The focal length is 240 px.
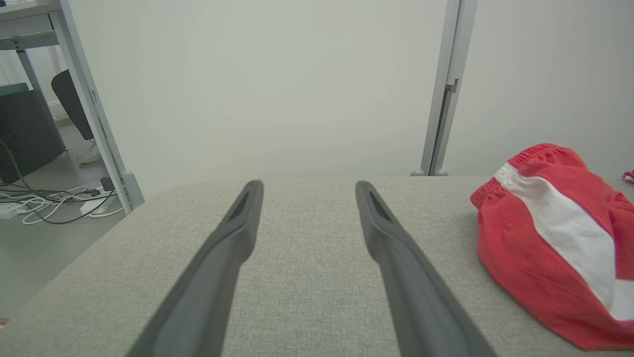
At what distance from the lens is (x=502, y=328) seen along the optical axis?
0.625ft

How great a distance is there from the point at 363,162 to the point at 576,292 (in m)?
0.589

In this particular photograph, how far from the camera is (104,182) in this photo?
1121mm

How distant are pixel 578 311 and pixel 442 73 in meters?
0.595

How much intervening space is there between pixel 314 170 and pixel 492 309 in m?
0.594

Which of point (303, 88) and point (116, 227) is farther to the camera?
point (303, 88)

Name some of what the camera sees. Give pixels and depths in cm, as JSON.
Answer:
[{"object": "shorts", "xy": [545, 248], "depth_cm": 18.6}]

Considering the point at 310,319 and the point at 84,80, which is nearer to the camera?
the point at 310,319

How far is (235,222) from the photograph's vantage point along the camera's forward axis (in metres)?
0.080

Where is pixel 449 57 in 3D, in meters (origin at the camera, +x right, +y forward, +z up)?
(0.338, 0.605, 0.295)

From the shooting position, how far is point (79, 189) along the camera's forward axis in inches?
46.38

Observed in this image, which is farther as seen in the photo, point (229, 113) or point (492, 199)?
point (229, 113)

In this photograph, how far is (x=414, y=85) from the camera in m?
0.634

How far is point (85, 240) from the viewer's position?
0.886m

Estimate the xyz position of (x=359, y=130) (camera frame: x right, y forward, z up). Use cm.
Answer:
(12.2, 69.7, 12.4)

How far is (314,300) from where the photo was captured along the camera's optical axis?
0.223m

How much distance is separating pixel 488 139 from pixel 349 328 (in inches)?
28.15

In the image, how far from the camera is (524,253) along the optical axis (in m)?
0.199
